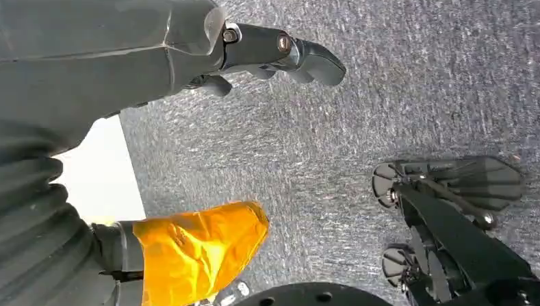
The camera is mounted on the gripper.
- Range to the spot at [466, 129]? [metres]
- 0.516 metres
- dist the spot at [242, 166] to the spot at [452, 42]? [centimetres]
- 59.0 centimetres
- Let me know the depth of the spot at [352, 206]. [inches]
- 27.0 inches
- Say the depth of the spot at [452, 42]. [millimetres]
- 506 millimetres
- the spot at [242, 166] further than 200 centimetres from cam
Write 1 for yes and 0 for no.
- 0
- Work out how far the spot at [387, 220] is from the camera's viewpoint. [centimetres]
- 64.3 centimetres
